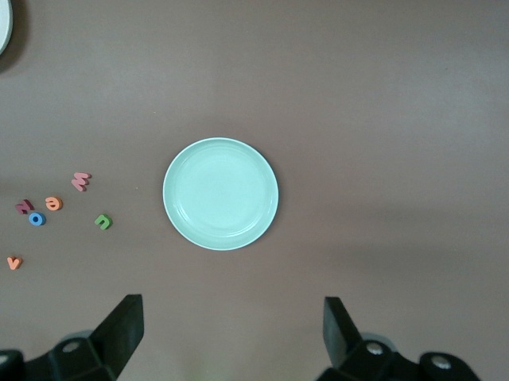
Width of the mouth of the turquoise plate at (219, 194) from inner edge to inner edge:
0.18 metres
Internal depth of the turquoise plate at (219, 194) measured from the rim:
0.02 metres
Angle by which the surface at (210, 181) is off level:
1°
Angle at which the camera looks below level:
78°
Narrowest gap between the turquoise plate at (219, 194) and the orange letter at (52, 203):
0.20 metres
